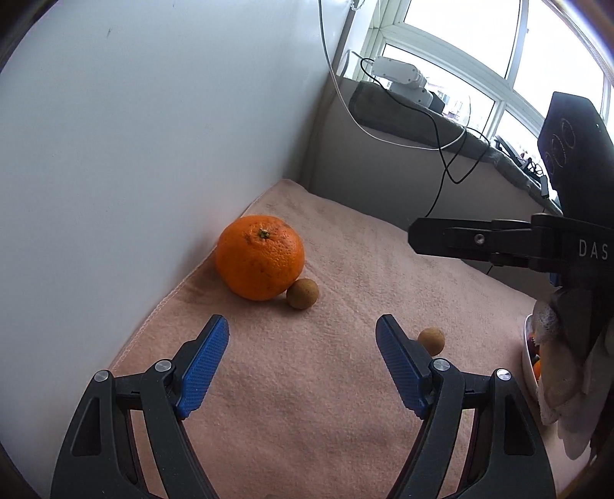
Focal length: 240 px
(1) Please tell me the depth of pixel (416, 422) as seen from the camera. Give it in cm. Reply in plain English.
Solution: The photo places pixel (416, 422) at a depth of 13.3 centimeters.
(2) Of pixel (385, 405) and pixel (422, 251), which lies nearer to the camera? Reply in plain English.
Solution: Comparing how far pixel (385, 405) and pixel (422, 251) are from the camera, the nearer is pixel (422, 251).
(3) How far does pixel (416, 427) lie from the point of view of this shot? Give it in cm. Reply in plain English.
Solution: From the lens, pixel (416, 427) is about 12.9 centimeters away.
(4) Estimate how far from the lens pixel (190, 291) is. Give it in cm. Reply in plain English.
Solution: The camera depth at pixel (190, 291) is 17.0 centimeters.
(5) Find the depth of pixel (218, 375). Give it in cm. Reply in plain English.
Solution: Looking through the camera, pixel (218, 375) is about 13.2 centimeters away.
(6) how far is pixel (416, 422) from pixel (101, 217) in real life
Give it in cm. Reply in plain English.
Solution: From pixel (101, 217) to pixel (416, 422) it is 23.7 centimeters.
(7) need distance pixel (416, 427) to pixel (218, 375)
Give it in cm. Reply in plain English.
Solution: The estimated distance from pixel (218, 375) to pixel (416, 427) is 15.2 centimeters.
(8) What's the range from the camera to pixel (101, 217)? Give it in cm. Reply in plain English.
Solution: The camera sees pixel (101, 217) at a depth of 7.7 centimeters.
